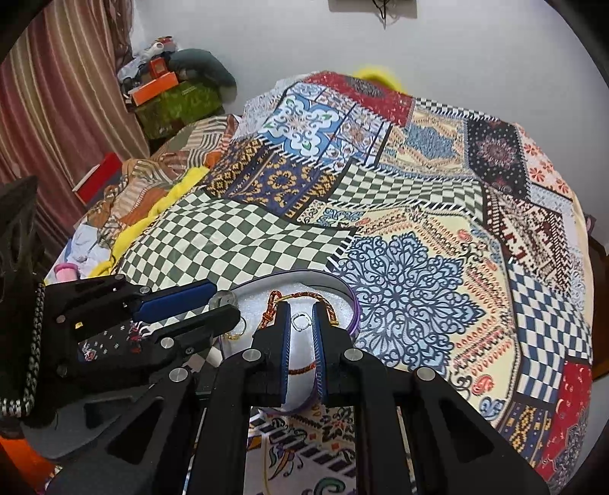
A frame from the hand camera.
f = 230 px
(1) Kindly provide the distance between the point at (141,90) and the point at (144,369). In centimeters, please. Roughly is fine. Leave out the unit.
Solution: 149
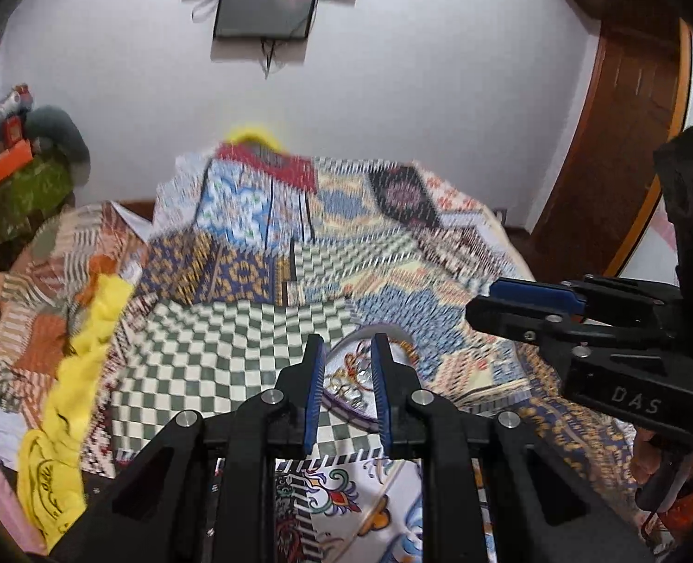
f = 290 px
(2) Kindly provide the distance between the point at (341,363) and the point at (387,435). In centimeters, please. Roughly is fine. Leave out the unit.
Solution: 18
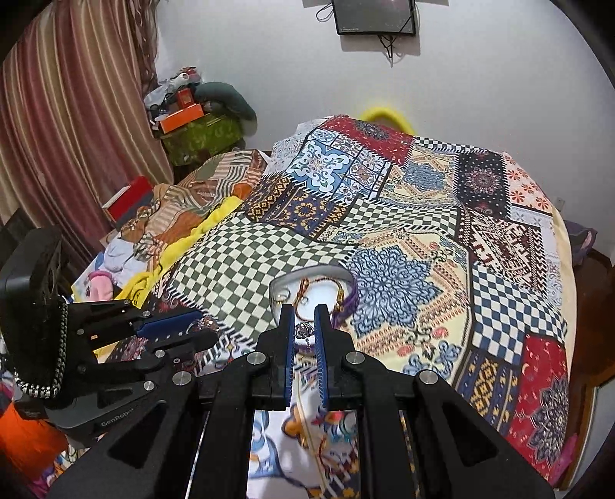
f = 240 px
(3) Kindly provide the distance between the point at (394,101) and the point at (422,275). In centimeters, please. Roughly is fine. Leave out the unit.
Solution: 118
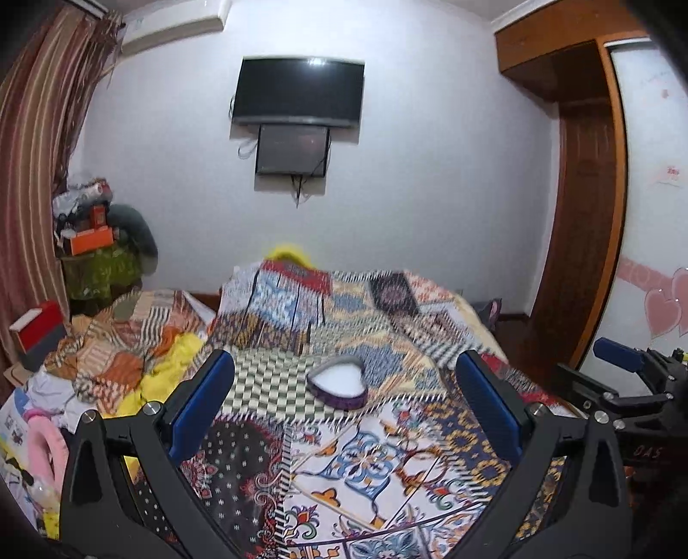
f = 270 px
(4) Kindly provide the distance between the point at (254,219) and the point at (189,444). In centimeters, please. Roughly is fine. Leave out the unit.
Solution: 155
